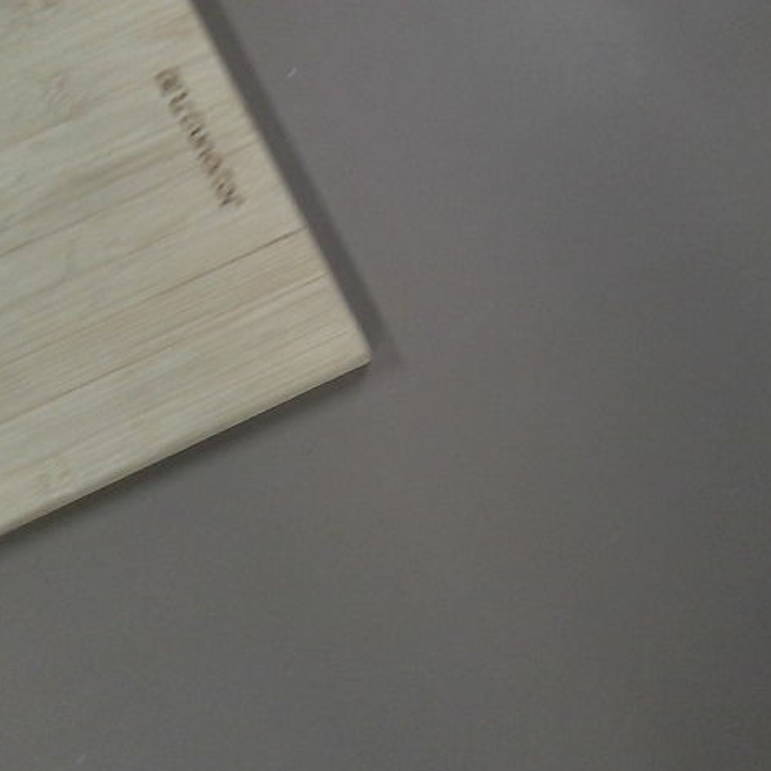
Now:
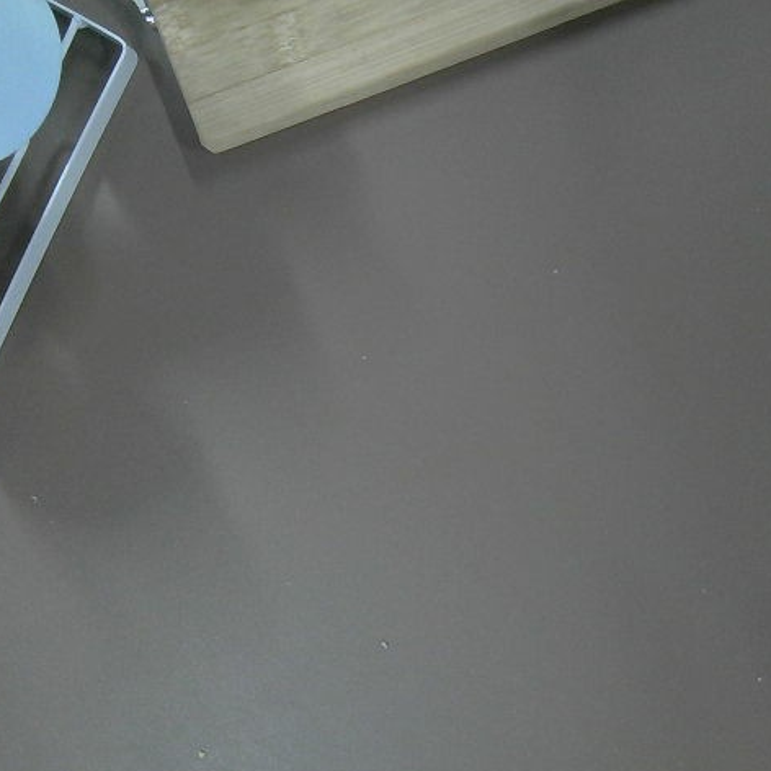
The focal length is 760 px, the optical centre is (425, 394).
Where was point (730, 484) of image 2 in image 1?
out of view
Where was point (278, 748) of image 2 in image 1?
out of view
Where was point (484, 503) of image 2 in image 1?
out of view
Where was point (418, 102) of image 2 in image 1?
out of view
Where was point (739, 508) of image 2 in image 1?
out of view
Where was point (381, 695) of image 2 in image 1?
out of view
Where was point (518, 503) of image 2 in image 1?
out of view
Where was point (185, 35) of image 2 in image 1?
out of view
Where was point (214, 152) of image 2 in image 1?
out of view
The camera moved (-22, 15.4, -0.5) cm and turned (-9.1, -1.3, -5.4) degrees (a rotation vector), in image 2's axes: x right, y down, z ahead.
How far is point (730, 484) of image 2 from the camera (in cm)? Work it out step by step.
Same point in image 1: out of view, so can't triangulate
Depth by eye ≈ 37.1 cm
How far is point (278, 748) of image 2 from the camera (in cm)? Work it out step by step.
Same point in image 1: out of view, so can't triangulate
Depth by eye ≈ 38.5 cm
